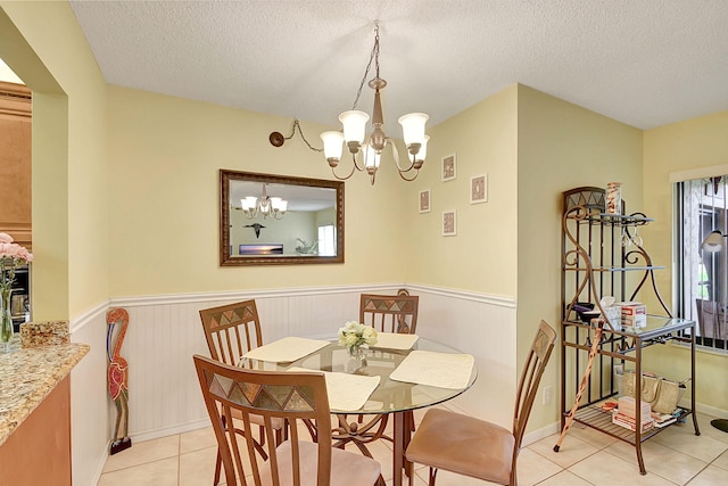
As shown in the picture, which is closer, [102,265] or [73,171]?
[73,171]

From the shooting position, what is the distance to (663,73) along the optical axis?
2.26m

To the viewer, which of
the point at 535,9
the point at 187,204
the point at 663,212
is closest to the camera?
the point at 535,9

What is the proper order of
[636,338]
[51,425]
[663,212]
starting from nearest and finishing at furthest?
1. [51,425]
2. [636,338]
3. [663,212]

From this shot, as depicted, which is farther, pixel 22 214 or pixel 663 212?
pixel 663 212

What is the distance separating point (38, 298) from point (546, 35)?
9.17 ft

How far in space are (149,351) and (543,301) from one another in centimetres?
283

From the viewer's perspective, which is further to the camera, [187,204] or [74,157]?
[187,204]

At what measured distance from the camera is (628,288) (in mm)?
3148

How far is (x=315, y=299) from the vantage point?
10.2 ft

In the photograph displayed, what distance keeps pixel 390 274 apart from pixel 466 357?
5.60ft

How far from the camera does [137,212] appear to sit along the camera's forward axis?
97.6 inches

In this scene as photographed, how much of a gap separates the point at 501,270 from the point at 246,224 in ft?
6.55

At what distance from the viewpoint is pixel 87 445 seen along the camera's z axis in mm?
1855

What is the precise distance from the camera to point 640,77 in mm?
2312

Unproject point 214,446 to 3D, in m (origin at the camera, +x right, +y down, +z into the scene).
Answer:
(-1.02, 1.39, 2.40)

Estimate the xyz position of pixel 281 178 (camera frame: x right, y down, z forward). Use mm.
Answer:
(-698, -549, 2971)

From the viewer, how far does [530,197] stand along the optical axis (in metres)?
2.46

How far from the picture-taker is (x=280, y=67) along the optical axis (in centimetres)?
222

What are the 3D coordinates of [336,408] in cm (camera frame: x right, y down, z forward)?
(-10, 61, 130)

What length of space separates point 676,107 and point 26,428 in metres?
4.26

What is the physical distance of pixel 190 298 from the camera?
262cm

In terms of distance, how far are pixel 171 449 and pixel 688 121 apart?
4799 mm
